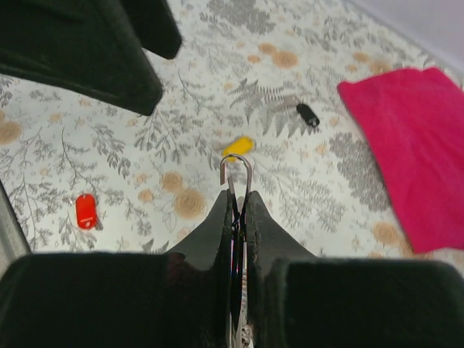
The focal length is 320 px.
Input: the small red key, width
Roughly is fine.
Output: About 2 cm
